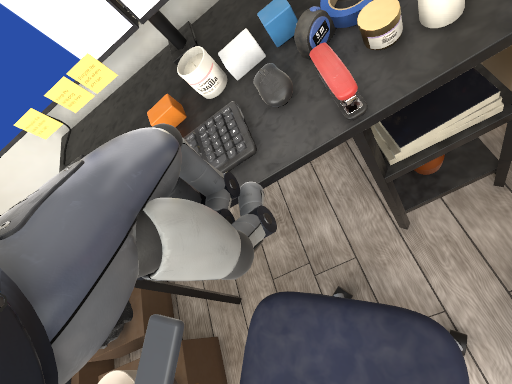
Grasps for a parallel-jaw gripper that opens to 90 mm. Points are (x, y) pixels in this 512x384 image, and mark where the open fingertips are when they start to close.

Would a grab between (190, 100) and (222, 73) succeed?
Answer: No

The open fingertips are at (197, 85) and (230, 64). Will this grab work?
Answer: No

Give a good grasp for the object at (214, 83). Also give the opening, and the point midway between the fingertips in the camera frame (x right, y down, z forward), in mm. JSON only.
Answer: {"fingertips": [[189, 89], [217, 57]], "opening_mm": 90, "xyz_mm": [-115, -257, 652]}

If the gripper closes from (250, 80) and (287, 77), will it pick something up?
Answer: No

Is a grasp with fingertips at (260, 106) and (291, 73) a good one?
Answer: Yes

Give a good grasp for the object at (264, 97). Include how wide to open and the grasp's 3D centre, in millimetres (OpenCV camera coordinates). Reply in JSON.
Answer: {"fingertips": [[259, 102], [292, 74]], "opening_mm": 81, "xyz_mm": [38, -199, 578]}

